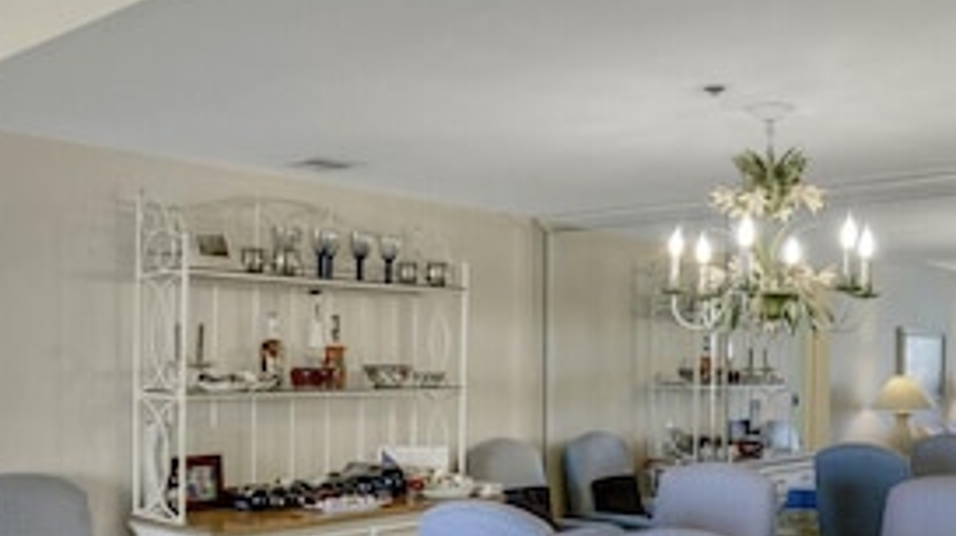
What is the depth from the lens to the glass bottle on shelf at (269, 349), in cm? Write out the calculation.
Edge pixels: (271, 312), (271, 386)
Actual span parallel to the image plane ≈ 30.8 cm
Span in pixels = 386 − 312 = 74 px
Focal length ≈ 1070 px
Depth = focal length × actual span / span in pixels = 1070 × 30.8 / 74 = 445.4 cm
